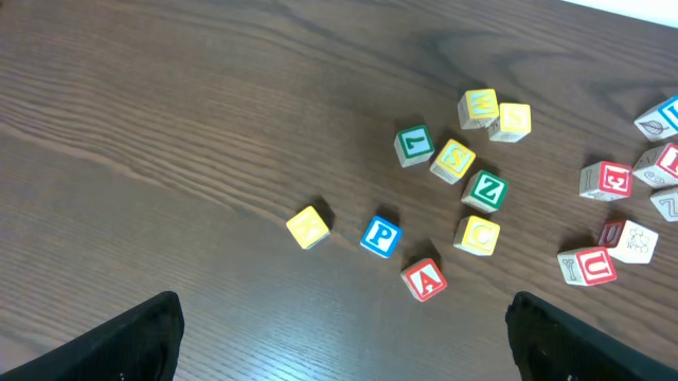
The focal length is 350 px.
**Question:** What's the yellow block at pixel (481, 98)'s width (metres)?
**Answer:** About 0.029 m.

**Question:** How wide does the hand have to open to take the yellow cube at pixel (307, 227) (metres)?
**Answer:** Roughly 0.030 m.

